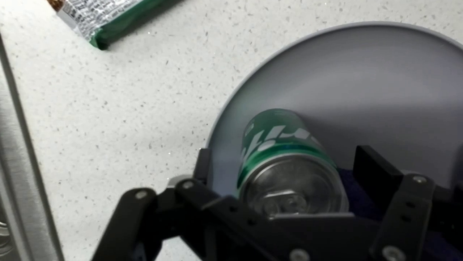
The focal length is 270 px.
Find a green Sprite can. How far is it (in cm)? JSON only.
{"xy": [290, 184], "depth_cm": 13.5}
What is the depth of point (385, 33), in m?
0.21
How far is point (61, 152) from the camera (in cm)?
24.4
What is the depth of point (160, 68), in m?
0.22
